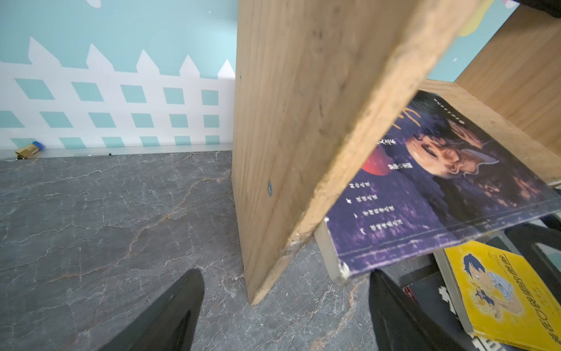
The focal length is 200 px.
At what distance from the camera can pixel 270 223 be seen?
13.4cm

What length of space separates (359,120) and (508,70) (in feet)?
1.35

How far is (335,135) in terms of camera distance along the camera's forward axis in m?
0.06

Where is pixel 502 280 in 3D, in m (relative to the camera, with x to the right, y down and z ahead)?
(0.379, 0.180, 0.339)

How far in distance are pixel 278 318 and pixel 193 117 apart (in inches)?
13.99

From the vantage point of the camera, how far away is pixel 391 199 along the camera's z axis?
11.2cm

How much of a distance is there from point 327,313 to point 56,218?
39.8 cm

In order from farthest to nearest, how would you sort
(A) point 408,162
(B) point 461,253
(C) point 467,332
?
(B) point 461,253
(C) point 467,332
(A) point 408,162

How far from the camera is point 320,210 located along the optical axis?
87 millimetres

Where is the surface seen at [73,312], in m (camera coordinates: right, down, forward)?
(-0.237, 0.151, 0.221)

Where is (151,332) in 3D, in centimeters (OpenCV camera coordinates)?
(-4.1, 4.8, 6.1)

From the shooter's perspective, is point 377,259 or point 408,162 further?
point 408,162

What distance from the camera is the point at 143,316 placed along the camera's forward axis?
0.07 meters

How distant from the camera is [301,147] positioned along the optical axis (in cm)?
8.1

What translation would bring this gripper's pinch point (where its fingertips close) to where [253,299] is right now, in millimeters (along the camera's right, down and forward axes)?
(-35, 93, 137)

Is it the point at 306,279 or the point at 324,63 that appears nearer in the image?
the point at 324,63

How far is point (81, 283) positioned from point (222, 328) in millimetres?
178

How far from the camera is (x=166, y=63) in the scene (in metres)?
0.31

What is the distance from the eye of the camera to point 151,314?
6.5 cm

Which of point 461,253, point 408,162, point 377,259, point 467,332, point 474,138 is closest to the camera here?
point 377,259

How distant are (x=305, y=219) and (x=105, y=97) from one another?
0.40m

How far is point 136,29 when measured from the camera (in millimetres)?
272

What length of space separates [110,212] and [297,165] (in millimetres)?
342

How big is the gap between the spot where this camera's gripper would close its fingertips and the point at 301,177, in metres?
0.05

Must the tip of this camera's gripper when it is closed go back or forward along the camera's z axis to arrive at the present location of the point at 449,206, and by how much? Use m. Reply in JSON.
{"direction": "forward", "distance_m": 0.027}

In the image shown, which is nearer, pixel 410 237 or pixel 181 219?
pixel 410 237

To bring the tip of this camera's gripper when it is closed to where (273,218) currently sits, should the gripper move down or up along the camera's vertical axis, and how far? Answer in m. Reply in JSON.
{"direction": "up", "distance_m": 0.021}
